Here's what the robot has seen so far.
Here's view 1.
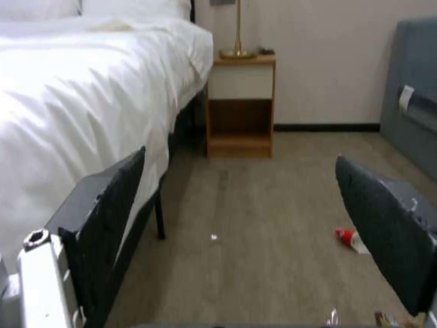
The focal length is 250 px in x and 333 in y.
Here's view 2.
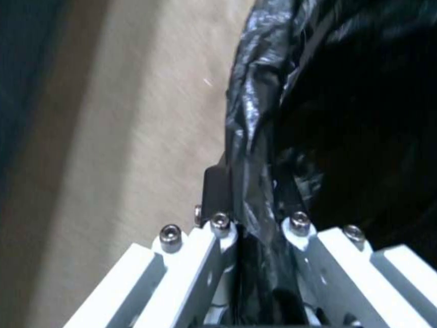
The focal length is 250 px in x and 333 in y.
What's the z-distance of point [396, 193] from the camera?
Roughly 220mm.
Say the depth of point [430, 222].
Roughly 213mm.
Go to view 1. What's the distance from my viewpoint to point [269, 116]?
Roughly 1539mm.
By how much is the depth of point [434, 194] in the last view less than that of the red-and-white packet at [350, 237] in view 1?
691mm.
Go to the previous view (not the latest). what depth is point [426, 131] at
Roughly 1295mm.
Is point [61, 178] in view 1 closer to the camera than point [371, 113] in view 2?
No.
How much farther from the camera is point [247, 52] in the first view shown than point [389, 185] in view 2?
1212mm.
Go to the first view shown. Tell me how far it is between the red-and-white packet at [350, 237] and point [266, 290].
Roughly 367mm.
